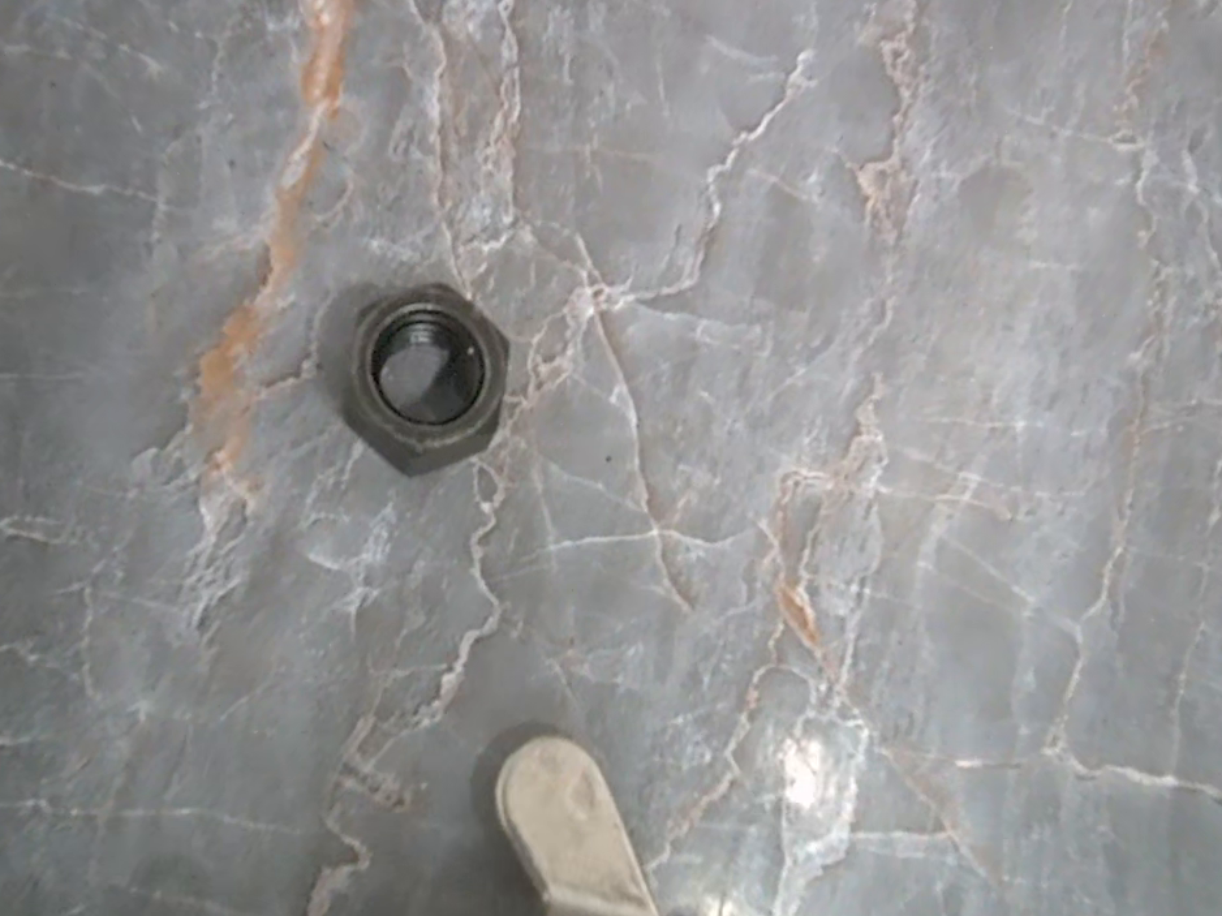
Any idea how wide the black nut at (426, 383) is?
2.0 cm
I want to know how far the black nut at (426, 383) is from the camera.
12.4 cm
